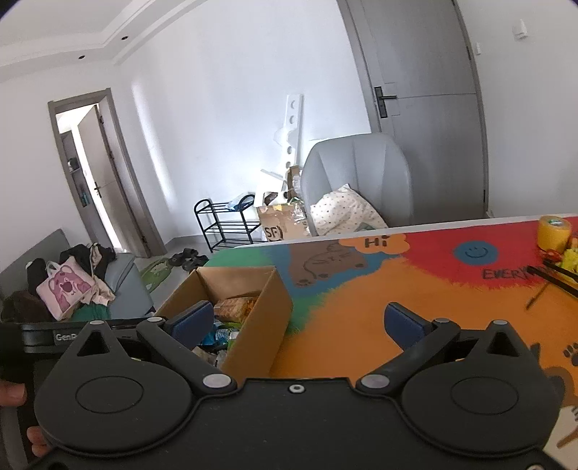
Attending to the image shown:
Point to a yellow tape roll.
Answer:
(555, 233)

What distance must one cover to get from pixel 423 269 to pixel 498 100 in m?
1.519

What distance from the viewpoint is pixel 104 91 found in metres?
2.052

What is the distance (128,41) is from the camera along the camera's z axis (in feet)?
5.945

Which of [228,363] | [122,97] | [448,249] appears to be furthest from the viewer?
[122,97]

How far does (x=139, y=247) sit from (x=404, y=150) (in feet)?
10.005

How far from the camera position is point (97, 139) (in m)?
2.351

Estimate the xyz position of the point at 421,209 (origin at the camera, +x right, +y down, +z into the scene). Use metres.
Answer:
(1.004, -0.232, 2.003)

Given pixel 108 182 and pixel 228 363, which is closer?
pixel 228 363

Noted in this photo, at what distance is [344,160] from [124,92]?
272.1cm

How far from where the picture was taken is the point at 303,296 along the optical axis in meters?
0.481

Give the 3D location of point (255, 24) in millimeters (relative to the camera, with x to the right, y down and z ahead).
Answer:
(-332, -1713, 1641)

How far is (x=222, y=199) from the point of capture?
254.3cm

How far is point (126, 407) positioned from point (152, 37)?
122.91 inches

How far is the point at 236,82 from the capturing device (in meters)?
1.940

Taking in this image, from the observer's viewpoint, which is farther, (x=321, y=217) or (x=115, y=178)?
(x=115, y=178)

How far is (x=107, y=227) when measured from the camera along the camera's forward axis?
3107 mm

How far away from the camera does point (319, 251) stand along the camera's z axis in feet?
2.020
